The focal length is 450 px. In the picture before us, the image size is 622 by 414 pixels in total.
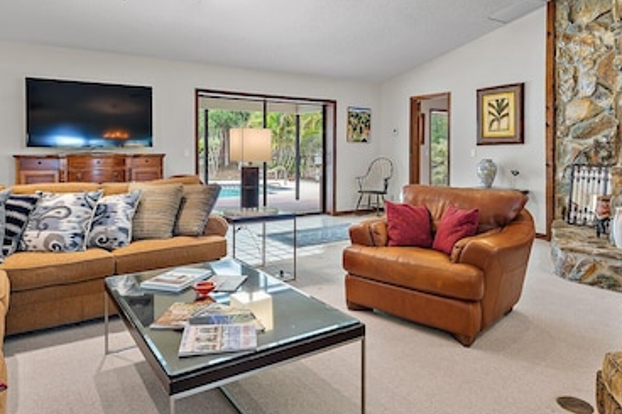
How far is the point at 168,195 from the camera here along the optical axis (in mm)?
3643

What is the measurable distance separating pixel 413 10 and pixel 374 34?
74cm

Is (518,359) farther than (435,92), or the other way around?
(435,92)

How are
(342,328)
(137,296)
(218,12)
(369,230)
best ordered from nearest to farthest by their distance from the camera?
(342,328) → (137,296) → (369,230) → (218,12)

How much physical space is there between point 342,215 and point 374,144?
147 cm

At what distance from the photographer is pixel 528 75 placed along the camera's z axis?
5688 millimetres

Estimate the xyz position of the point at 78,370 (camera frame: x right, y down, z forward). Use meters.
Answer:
(-1.22, 0.84, 2.60)

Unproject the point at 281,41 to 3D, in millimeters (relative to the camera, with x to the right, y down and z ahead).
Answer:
(-377, -2225, 5838)

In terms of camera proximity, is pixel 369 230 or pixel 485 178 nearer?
pixel 369 230

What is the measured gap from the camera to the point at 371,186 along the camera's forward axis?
8329 millimetres

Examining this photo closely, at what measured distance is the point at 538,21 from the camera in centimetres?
549

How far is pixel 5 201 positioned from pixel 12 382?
51.2 inches

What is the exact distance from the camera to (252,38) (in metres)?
5.66

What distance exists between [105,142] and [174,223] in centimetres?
290

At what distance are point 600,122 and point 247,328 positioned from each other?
4.92m

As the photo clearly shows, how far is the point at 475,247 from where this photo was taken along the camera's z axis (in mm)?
2773

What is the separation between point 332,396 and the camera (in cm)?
229

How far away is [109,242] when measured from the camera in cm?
330

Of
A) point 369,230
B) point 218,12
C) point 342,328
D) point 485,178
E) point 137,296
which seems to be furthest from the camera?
point 485,178

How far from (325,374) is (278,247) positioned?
2.98 meters

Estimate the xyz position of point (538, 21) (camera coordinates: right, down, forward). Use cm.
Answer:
(297, -242, 549)

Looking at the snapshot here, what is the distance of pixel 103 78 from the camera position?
586 cm

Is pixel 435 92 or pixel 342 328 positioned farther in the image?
pixel 435 92
